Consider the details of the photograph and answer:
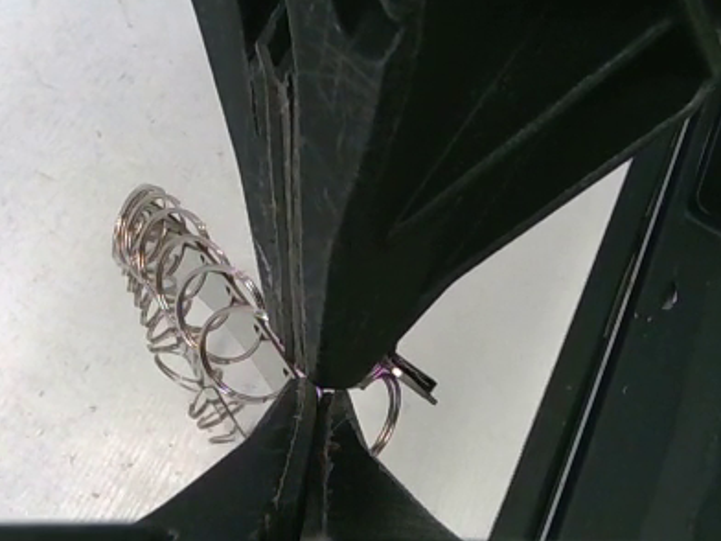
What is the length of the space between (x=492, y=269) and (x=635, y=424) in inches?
4.26

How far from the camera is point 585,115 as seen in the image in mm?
100

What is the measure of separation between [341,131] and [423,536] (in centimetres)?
4.3

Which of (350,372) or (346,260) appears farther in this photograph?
(350,372)

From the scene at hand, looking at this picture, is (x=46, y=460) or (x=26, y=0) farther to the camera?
(x=26, y=0)

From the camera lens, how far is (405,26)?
6.6 centimetres

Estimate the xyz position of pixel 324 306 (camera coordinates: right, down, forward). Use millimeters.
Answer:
(-5, 5, 103)

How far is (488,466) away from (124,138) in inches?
9.92

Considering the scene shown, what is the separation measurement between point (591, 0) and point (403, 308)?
0.051 meters

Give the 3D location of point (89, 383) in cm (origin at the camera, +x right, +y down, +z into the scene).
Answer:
(-12.8, 5.3, 33.5)

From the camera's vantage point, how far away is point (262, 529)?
7.4 cm

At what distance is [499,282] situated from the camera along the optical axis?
386 mm

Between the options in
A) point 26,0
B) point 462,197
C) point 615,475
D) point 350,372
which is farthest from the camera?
point 26,0

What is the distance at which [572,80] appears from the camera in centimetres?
8.8

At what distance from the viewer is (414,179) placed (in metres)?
0.089

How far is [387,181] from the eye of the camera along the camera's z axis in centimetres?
8.5

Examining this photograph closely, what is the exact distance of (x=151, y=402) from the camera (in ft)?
1.103
